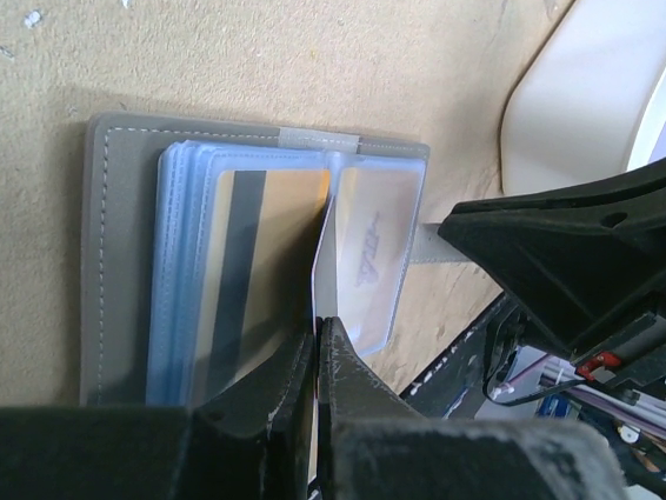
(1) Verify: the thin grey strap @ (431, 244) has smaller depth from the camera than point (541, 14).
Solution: yes
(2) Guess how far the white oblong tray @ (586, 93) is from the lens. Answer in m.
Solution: 0.266 m or so.
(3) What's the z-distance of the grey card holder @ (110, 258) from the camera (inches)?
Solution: Looks like 4.2 in.
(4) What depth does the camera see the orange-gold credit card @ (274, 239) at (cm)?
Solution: Depth: 13.7 cm.
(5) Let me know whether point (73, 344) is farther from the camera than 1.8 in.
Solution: yes
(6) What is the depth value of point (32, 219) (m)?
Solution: It's about 0.099 m away.
